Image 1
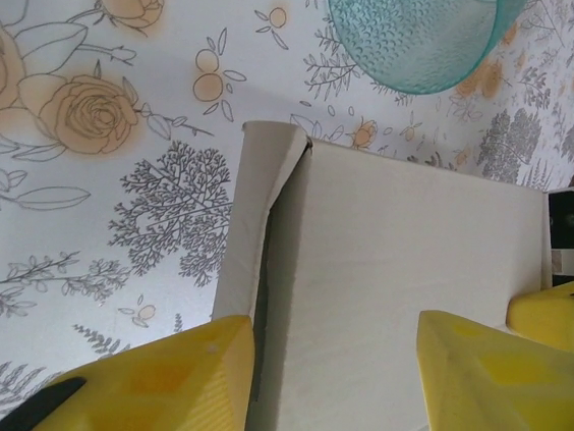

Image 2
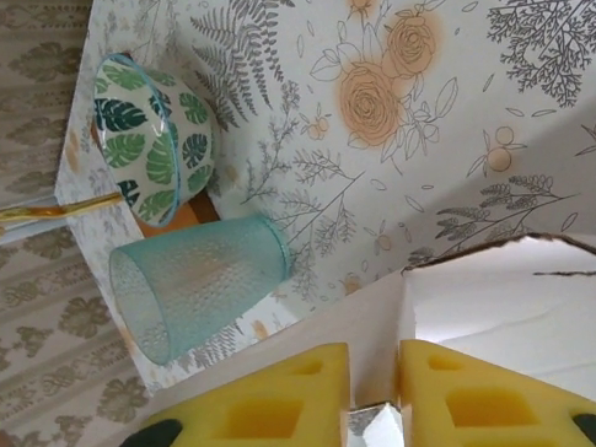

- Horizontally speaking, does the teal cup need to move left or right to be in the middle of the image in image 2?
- right
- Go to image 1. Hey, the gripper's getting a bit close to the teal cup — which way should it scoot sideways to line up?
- right
